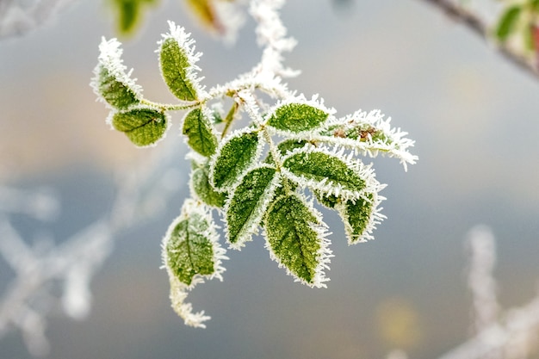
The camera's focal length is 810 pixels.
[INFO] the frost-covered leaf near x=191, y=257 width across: 21 millimetres
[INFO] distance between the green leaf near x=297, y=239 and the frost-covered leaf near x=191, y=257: 41 millimetres
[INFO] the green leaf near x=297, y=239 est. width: 15 millimetres
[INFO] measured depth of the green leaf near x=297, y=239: 231 millimetres
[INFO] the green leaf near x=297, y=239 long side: 28 millimetres
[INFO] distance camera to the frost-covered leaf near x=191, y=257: 255 millimetres
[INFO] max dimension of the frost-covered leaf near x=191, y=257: 39 millimetres
